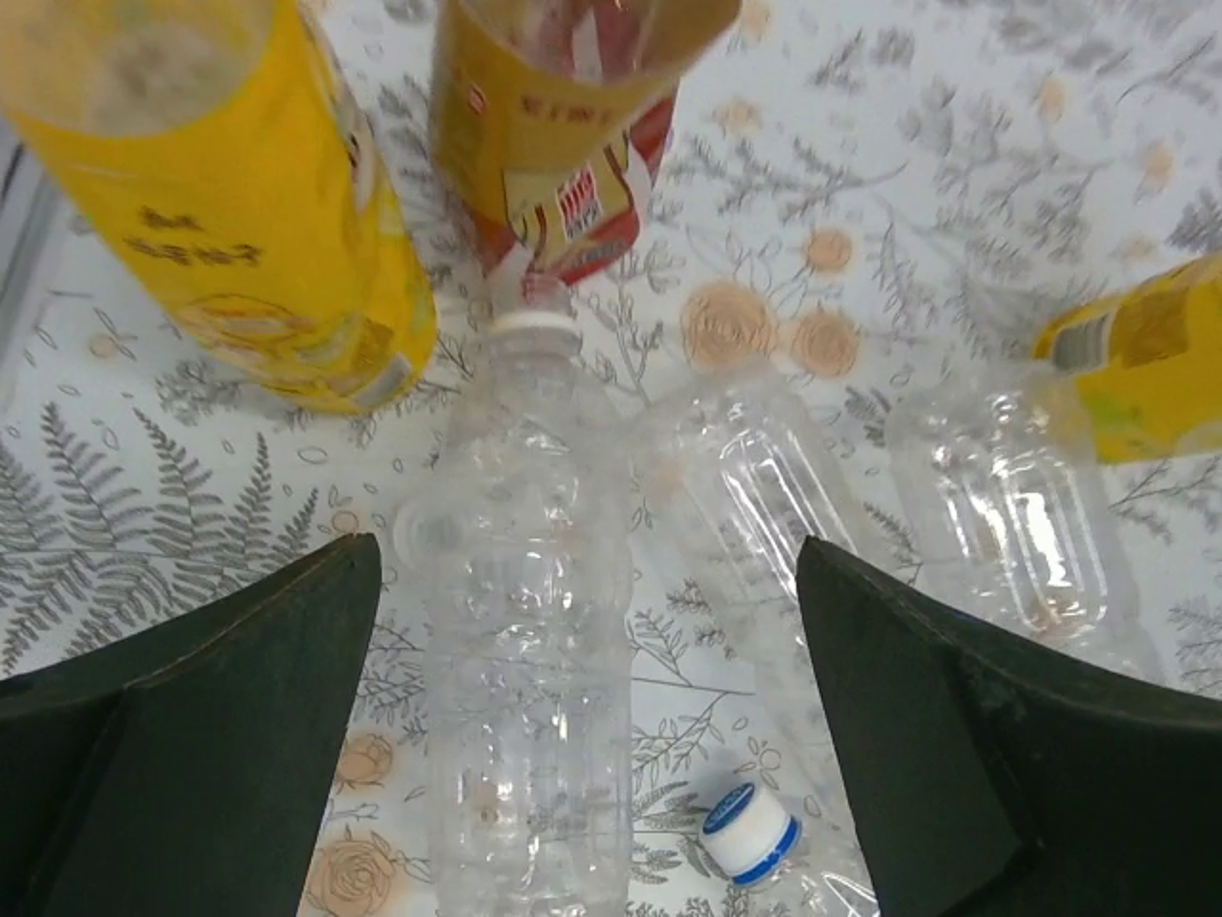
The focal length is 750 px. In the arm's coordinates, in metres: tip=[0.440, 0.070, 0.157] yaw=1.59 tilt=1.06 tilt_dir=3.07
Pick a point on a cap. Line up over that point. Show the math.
Cap: pixel (749, 831)
Spot straight below the gripper: (536, 575)
Offset right in the picture ≈ 0.070 m
Offset up in the picture ≈ -0.085 m
Picture right, in the arm's axes = (cos(yaw), sin(yaw)) = (cos(1.59), sin(1.59)) = (-0.019, 1.000)
Picture up, in the arm's axes = (-sin(yaw), cos(yaw)) = (-1.000, -0.019)
Move = offset right · picture right + offset up · picture up = 0.070 · (-0.019, 1.000) + (-0.085) · (-1.000, -0.019) = (0.084, 0.072) m
Target = tip + move = (0.440, 0.070) + (0.084, 0.072) = (0.524, 0.142) m
Distance to move = √(0.084² + 0.072²) = 0.111 m
Lined up to begin with (within 0.02 m)? 0.111 ≥ 0.02, so no
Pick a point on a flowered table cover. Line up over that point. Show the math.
Flowered table cover: pixel (902, 180)
Spot straight below the gripper: (536, 575)
Offset right in the picture ≈ 0.151 m
Offset up in the picture ≈ 0.166 m
Picture right, in the arm's axes = (cos(yaw), sin(yaw)) = (cos(1.59), sin(1.59)) = (-0.019, 1.000)
Picture up, in the arm's axes = (-sin(yaw), cos(yaw)) = (-1.000, -0.019)
Move = offset right · picture right + offset up · picture up = 0.151 · (-0.019, 1.000) + 0.166 · (-1.000, -0.019) = (-0.169, 0.148) m
Target = tip + move = (0.440, 0.070) + (-0.169, 0.148) = (0.271, 0.218) m
Distance to move = √((-0.169)² + 0.148²) = 0.225 m
Lined up to begin with (within 0.02 m)? 0.225 ≥ 0.02, so no
